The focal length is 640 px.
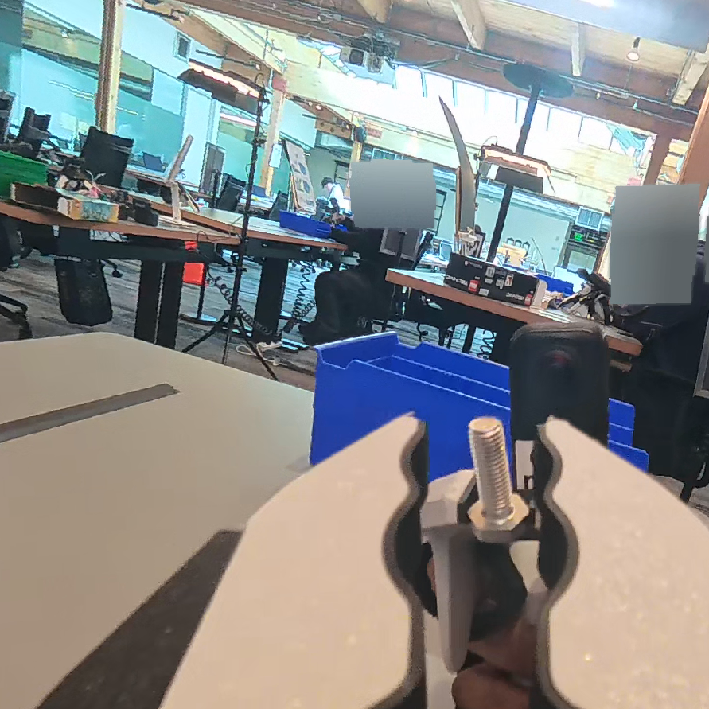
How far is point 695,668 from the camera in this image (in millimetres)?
62

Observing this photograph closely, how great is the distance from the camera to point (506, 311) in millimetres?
1771

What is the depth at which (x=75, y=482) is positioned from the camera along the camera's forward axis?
45.5 cm

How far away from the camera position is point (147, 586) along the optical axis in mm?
349

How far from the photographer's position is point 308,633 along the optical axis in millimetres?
75

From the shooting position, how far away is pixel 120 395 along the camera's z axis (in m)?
0.65
